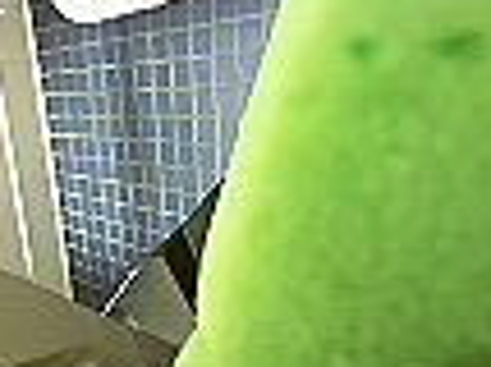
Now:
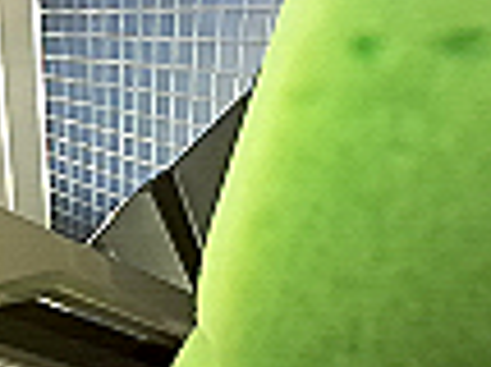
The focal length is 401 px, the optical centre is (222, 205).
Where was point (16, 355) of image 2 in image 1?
out of view
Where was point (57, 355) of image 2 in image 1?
out of view
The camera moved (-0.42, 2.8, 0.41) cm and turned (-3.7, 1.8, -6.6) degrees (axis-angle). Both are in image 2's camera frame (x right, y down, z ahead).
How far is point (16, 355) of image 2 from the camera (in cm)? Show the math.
Match in image 1: out of view, so can't triangulate
Estimated depth ≈ 20.9 cm
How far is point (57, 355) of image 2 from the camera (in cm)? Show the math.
Match in image 1: out of view, so can't triangulate
Estimated depth ≈ 22.2 cm
